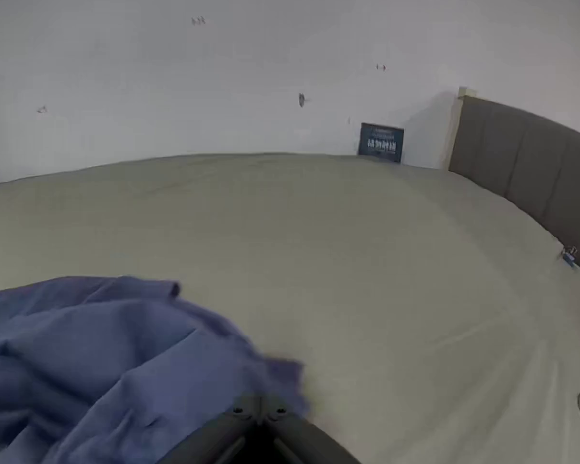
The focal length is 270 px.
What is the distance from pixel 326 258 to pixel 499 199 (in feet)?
2.050

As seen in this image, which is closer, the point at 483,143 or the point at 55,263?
the point at 55,263

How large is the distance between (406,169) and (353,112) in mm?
272

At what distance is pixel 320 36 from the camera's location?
76.2cm

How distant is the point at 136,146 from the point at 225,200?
0.595 meters

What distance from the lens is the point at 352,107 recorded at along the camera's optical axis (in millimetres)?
892

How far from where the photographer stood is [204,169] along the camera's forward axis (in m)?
0.698

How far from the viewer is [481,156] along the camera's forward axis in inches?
29.29

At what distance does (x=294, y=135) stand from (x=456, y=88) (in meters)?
0.687

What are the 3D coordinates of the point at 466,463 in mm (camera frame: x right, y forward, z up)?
(150, 133, -174)

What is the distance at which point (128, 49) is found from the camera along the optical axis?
2.226 ft

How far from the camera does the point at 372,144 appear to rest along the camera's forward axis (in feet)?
3.159

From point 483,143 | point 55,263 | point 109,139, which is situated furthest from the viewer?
point 109,139

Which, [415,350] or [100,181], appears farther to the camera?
[100,181]

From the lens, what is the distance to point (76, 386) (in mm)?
139

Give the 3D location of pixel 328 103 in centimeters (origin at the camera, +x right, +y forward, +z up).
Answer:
(13.7, 87.9, 44.2)

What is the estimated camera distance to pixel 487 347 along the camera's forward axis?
23.4 cm

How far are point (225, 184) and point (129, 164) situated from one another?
45.3 cm

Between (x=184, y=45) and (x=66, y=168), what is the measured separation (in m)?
0.641

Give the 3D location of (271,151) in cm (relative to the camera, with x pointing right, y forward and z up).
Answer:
(-5.9, 93.9, 28.3)

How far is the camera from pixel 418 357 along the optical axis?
225 mm

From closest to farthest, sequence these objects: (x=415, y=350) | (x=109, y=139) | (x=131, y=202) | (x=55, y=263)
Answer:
1. (x=415, y=350)
2. (x=55, y=263)
3. (x=131, y=202)
4. (x=109, y=139)
